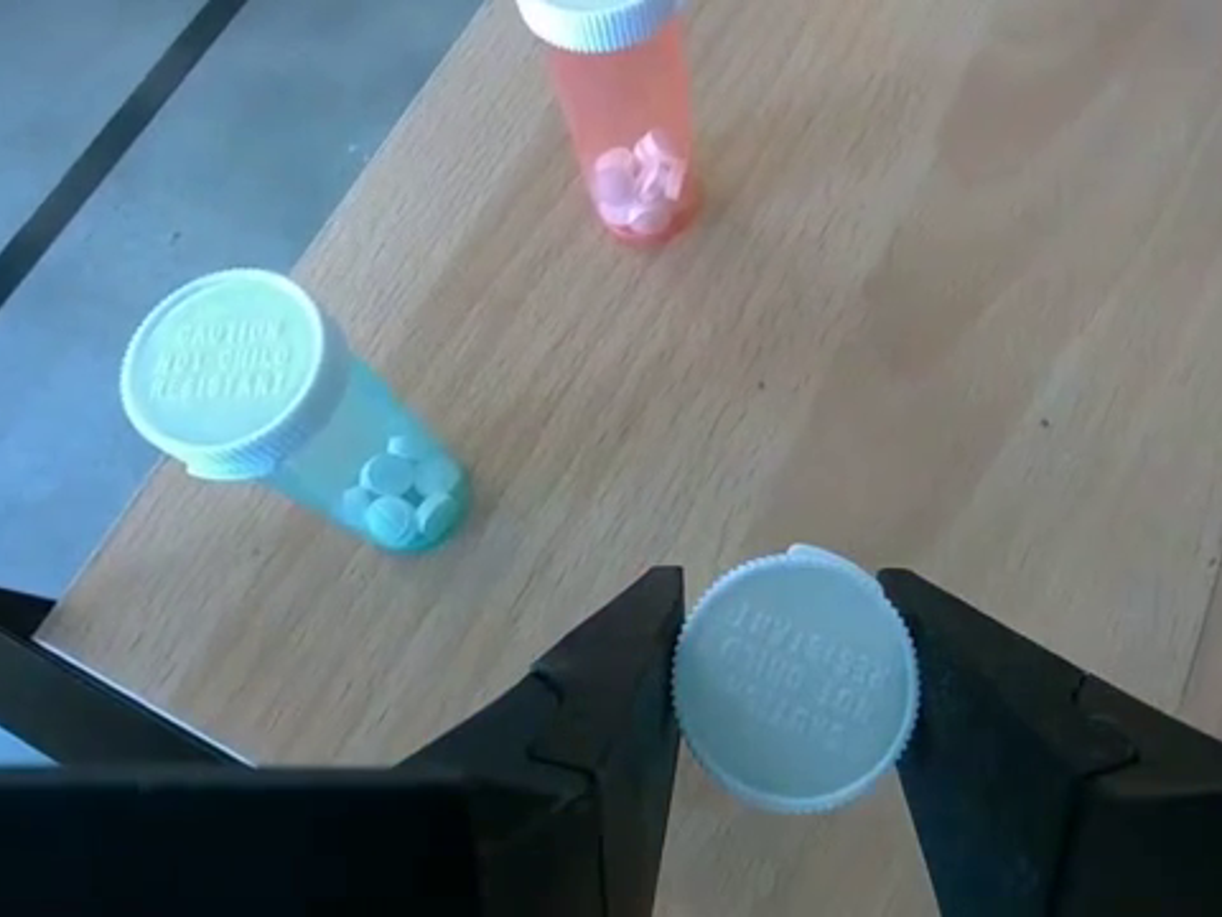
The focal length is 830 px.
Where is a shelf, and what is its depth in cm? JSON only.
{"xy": [968, 306], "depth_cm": 16.6}
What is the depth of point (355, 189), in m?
0.183
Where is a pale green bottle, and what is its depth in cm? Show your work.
Location: (793, 676)
Edge pixels: (728, 571), (862, 794)
Span in pixels = sqrt((862 - 728)^2 + (794 - 571)^2) = 260 px
Actual span: about 2.6 cm
Distance = focal length * actual span / span in pixels = 830 * 2.6 / 260 = 8.3 cm
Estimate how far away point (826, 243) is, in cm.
17.3
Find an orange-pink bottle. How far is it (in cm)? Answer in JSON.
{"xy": [619, 118], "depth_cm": 14.7}
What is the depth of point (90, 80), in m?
1.466
